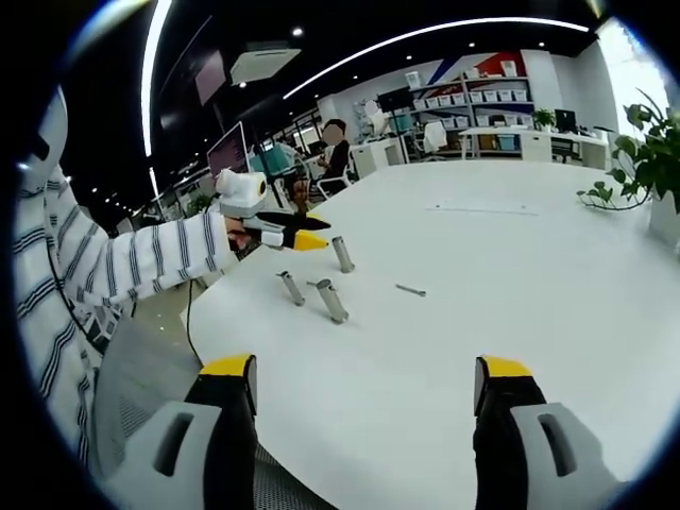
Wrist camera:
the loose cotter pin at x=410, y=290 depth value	31 cm.
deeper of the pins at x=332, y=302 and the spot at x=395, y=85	The spot at x=395, y=85.
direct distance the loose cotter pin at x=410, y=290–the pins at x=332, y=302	11 cm.
